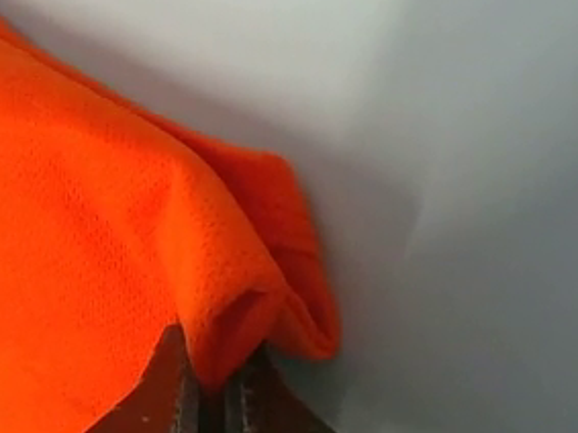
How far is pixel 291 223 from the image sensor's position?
0.442ft

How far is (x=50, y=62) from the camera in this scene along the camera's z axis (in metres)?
0.173

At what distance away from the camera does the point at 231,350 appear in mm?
118

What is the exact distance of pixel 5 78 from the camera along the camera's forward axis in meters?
0.172
